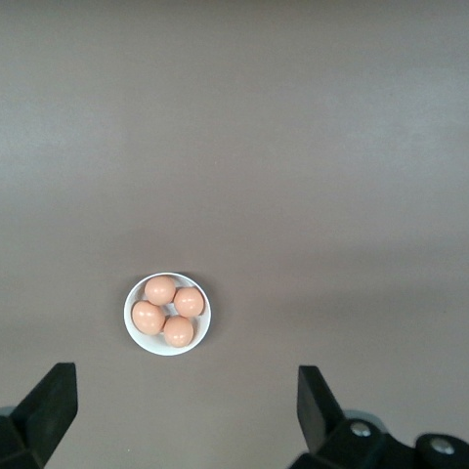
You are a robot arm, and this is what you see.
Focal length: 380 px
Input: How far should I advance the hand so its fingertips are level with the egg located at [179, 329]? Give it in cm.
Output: Approx. 34.0 cm.
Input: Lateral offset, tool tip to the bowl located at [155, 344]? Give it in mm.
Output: Looks like 70 mm left.
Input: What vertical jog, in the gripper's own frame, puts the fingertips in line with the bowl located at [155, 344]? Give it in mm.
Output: Go 135 mm down.
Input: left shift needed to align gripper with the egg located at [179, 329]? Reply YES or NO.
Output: YES.
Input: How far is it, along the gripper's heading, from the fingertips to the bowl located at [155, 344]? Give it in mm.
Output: 356 mm along the approach axis.
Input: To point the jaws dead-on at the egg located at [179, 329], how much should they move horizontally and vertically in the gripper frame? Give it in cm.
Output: Shift 3.5 cm left and 10.8 cm down.
